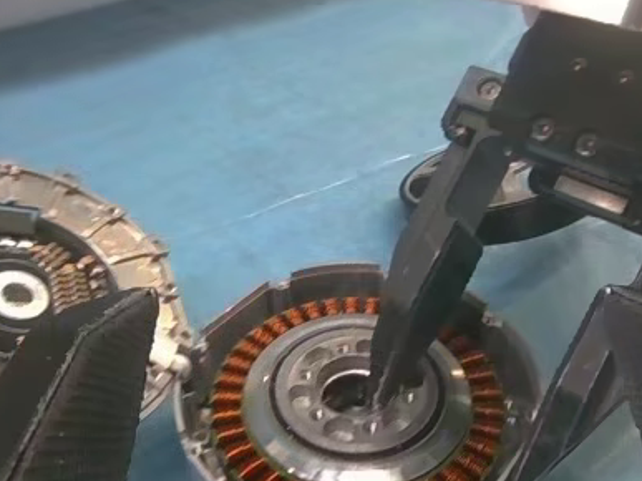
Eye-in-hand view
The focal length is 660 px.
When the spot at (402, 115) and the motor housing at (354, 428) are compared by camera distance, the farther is the spot at (402, 115).
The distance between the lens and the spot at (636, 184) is 0.15 m.
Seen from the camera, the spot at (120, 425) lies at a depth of 0.09 m.
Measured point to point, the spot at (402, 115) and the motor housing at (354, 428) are 0.26 m apart.
